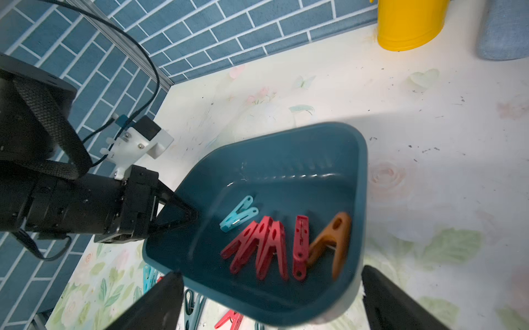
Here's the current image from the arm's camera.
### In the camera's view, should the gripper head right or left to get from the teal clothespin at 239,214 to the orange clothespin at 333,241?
right

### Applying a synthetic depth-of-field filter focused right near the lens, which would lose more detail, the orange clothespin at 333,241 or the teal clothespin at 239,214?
the teal clothespin

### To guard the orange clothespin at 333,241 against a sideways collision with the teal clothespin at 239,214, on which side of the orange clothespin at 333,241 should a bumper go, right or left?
left

